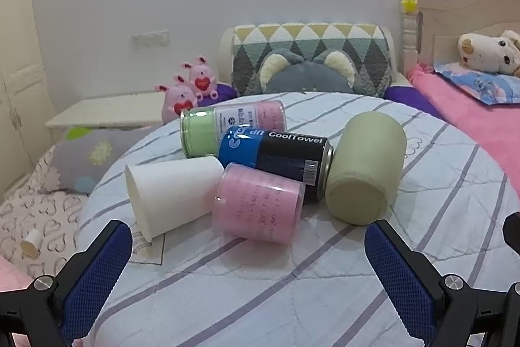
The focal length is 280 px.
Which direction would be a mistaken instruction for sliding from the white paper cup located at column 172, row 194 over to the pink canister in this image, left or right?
left
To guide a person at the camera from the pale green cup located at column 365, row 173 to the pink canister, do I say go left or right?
left
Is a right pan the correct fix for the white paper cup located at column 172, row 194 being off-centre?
no
